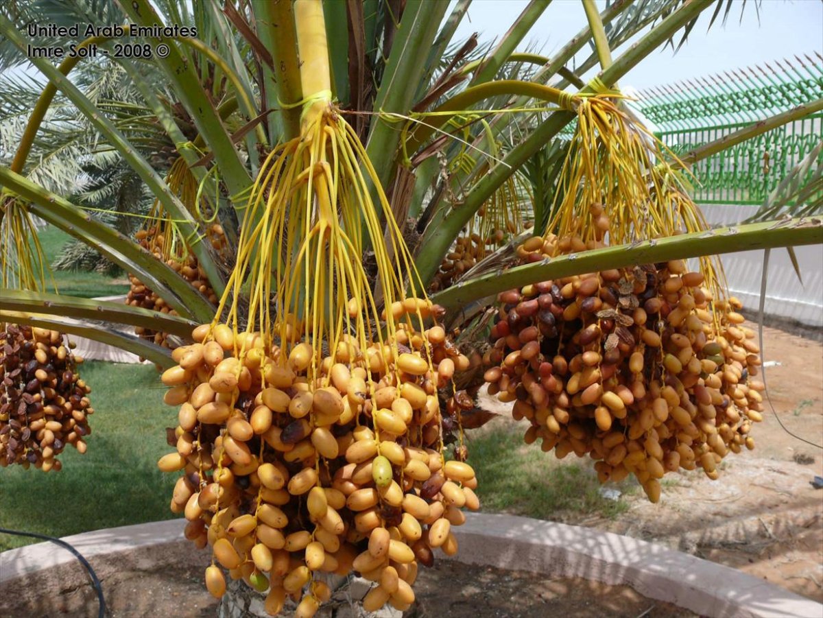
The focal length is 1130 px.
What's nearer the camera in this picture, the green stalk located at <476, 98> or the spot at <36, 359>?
The green stalk located at <476, 98>
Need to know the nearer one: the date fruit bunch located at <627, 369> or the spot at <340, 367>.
The spot at <340, 367>
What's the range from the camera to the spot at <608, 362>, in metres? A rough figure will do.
1.6 metres
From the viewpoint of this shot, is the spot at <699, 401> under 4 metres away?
Yep
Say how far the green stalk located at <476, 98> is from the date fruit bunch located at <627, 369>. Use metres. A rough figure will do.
0.5 metres
